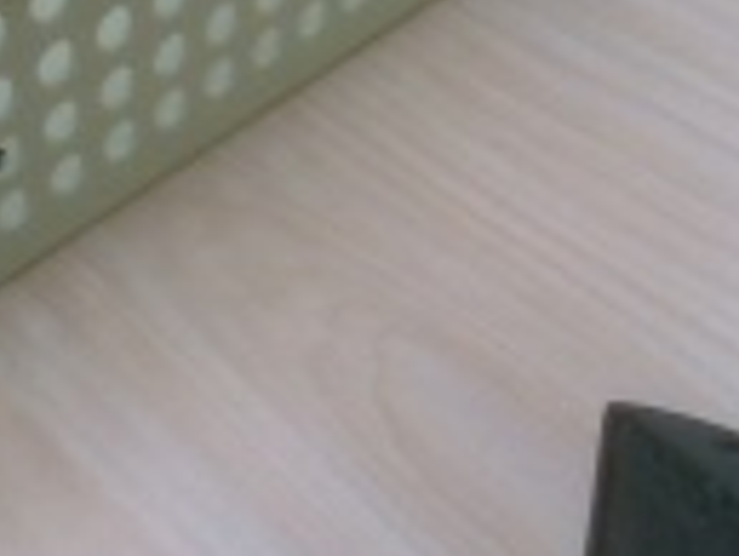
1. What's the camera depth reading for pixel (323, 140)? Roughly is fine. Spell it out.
thirty-one centimetres
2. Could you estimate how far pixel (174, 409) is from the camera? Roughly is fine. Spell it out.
twenty-six centimetres
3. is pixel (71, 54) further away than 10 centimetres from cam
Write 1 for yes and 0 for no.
1
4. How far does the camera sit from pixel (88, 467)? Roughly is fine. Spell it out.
twenty-four centimetres
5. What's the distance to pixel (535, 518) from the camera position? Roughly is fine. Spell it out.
twenty-five centimetres
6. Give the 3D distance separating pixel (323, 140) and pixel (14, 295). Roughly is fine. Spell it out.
nine centimetres
